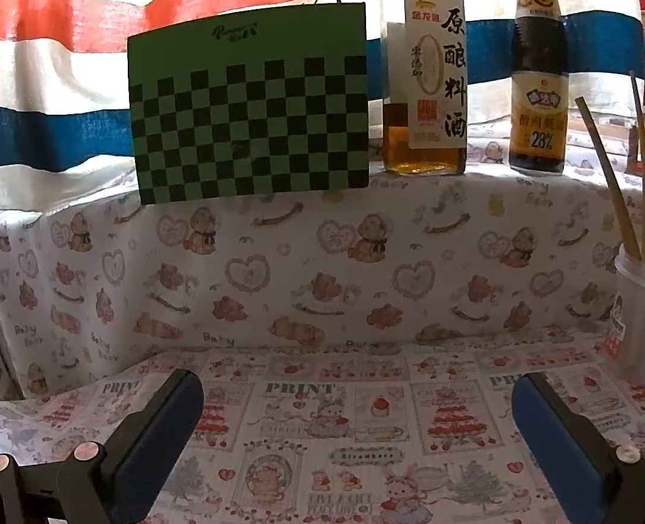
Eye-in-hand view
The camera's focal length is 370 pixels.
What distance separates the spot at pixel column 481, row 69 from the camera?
0.297 m

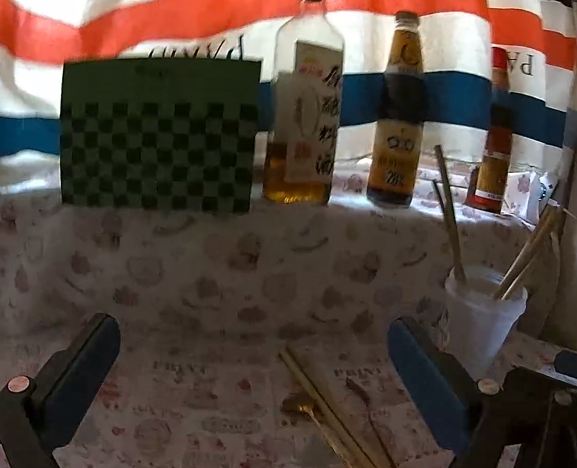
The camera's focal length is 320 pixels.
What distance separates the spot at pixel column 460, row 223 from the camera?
0.356 m

